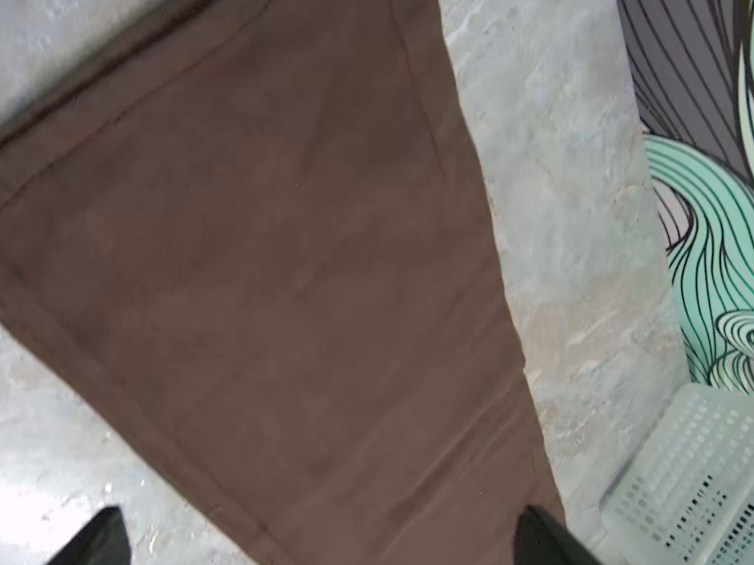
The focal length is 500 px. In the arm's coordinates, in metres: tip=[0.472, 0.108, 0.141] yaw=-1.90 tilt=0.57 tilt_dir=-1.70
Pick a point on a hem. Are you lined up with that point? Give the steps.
Hem: at (160, 55)
Going straight down, the gripper lands at: (139, 277)
Gap right in the picture: about 0.015 m
Gap up in the picture: about 0.076 m
Picture right, in the arm's axes = (cos(yaw), sin(yaw)) = (cos(-1.90), sin(-1.90)) = (-0.323, -0.946)
Picture up, in the arm's axes = (-sin(yaw), cos(yaw)) = (0.946, -0.323)
Move = gap right * picture right + gap up * picture up = 0.015 * (-0.323, -0.946) + 0.076 * (0.946, -0.323) = (0.067, -0.039) m
New position = tip + move = (0.472, 0.108) + (0.067, -0.039) = (0.539, 0.069) m
Distance to move = sqrt(0.067^2 + (-0.039)^2) = 0.078 m
Lined up (within 0.02 m)? 0.078 >= 0.02, so no
